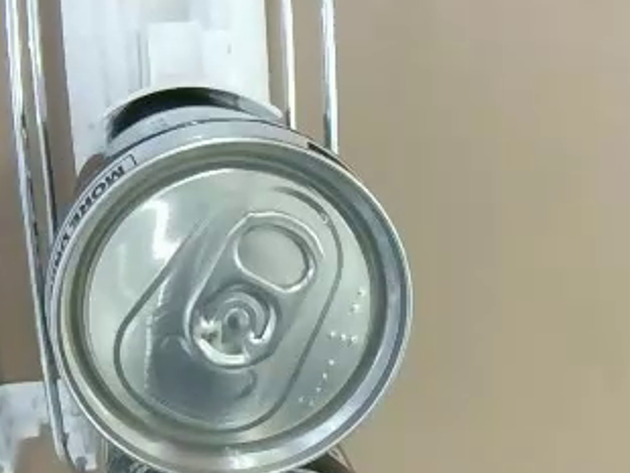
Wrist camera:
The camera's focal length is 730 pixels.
- What depth does the camera see the larger can at (228, 311) at?
[1] 2.2 in
[2] 8.0 in
[3] 1.2 in
[4] 4.2 in
- 4
- What depth does the camera see the point at (39, 376) at?
[1] 4.9 in
[2] 1.3 in
[3] 2.5 in
[4] 9.7 in
- 4
- What depth does the camera see the point at (464, 218) at?
[1] 5.1 in
[2] 10.8 in
- 2
- What depth does the camera see the point at (580, 9) at?
[1] 5.3 in
[2] 10.5 in
- 2
